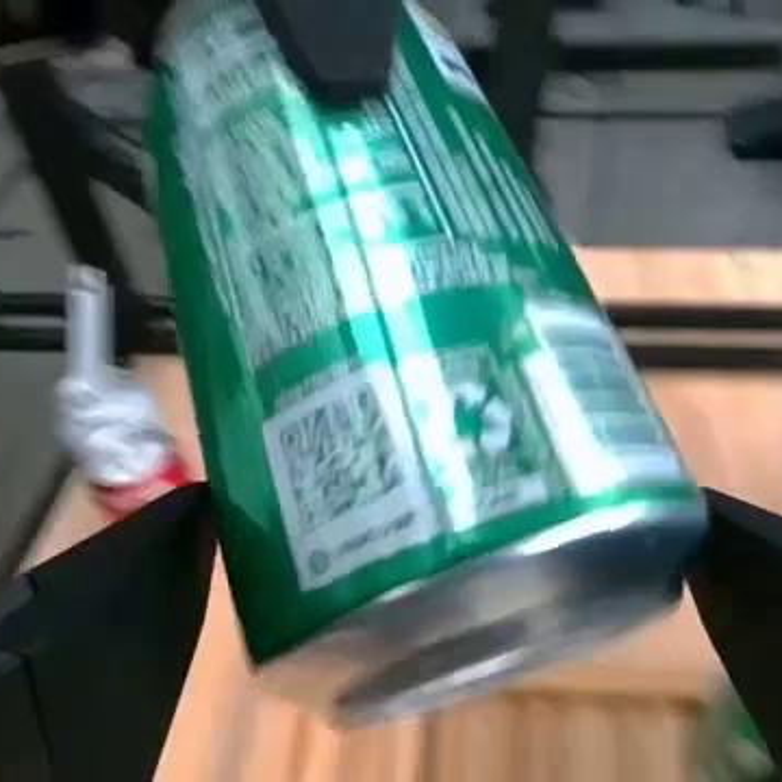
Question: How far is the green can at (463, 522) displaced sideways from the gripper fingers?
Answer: 0.3 centimetres left.

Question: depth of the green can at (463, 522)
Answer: 7.8 centimetres.

